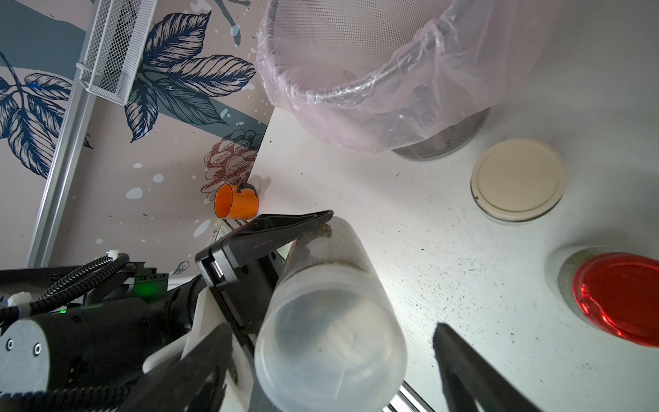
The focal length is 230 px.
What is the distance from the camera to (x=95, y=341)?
14.5 centimetres

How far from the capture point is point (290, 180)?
0.600 meters

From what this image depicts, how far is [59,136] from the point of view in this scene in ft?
1.435

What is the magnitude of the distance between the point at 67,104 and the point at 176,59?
0.218 meters

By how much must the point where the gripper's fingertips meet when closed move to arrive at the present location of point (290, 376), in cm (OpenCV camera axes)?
(-1.7, 1.7, 0.2)

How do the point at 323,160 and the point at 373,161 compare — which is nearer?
the point at 373,161

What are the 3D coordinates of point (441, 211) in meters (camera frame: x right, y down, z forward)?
(0.184, 0.012, 0.385)

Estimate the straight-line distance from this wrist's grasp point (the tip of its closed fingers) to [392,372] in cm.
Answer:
3.1

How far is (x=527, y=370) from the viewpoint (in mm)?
302

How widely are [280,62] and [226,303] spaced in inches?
8.73

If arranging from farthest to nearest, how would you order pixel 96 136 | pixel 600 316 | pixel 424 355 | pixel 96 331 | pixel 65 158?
1. pixel 96 136
2. pixel 65 158
3. pixel 424 355
4. pixel 600 316
5. pixel 96 331

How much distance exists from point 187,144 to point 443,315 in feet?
2.260

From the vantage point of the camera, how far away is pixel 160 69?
20.41 inches

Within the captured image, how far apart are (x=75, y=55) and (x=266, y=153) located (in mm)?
396

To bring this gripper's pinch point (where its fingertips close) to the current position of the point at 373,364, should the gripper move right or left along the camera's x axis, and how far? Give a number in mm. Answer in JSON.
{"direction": "right", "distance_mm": 18}

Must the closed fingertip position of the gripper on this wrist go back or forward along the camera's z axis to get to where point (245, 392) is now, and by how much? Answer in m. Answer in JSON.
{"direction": "forward", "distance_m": 0.021}

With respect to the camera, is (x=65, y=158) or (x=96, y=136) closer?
(x=65, y=158)

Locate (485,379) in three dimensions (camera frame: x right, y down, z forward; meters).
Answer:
(0.044, 0.047, 0.065)

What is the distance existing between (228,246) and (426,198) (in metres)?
0.338

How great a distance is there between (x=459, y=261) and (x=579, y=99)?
0.835ft

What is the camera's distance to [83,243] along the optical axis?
54.8 cm

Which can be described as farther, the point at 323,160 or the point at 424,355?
the point at 323,160

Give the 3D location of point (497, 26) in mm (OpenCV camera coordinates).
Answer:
(112, -111, 155)

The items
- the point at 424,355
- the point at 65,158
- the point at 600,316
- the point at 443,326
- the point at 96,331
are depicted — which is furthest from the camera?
the point at 65,158

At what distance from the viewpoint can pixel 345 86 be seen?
0.186 meters

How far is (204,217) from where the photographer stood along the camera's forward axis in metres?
0.732

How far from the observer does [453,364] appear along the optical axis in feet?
0.260
